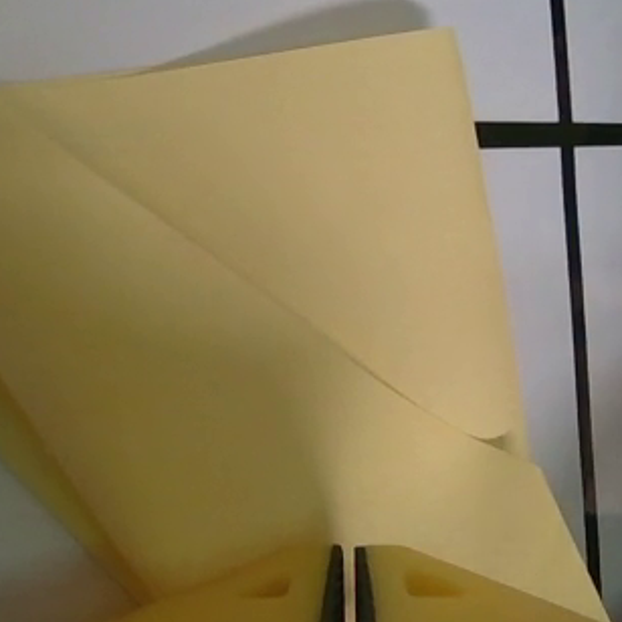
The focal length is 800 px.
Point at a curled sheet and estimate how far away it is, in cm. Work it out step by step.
Pixel: (204, 293)
Endpoints: (130, 590), (171, 72)
Apparent size = √((171 - 130)² + (590 - 72)²) = 520 px
Physical size ≈ 5.4 cm
Distance = focal length × physical size / apparent size = 800 × 5.4 / 520 = 8.3 cm
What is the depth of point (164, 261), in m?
0.081
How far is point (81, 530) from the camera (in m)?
0.078
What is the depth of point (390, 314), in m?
0.104
